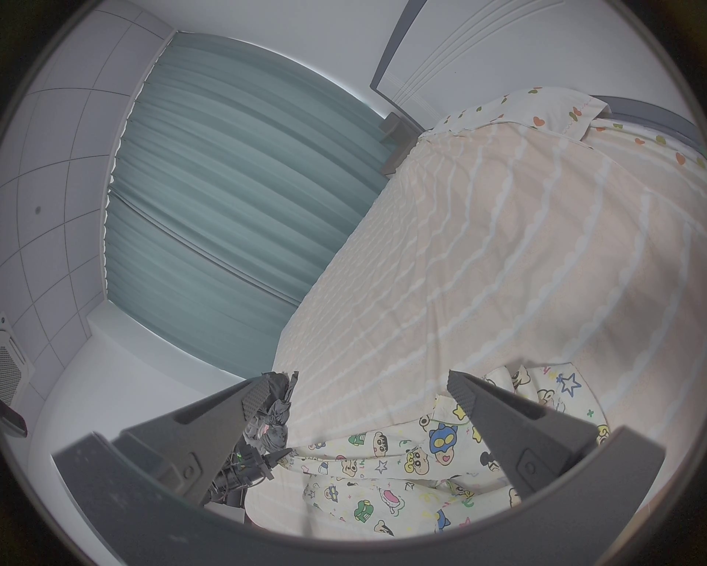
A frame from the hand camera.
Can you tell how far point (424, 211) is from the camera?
About 0.53 meters from the camera.
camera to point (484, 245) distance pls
Around 0.31 meters.
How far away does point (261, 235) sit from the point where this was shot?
Somewhere near 1.49 meters.
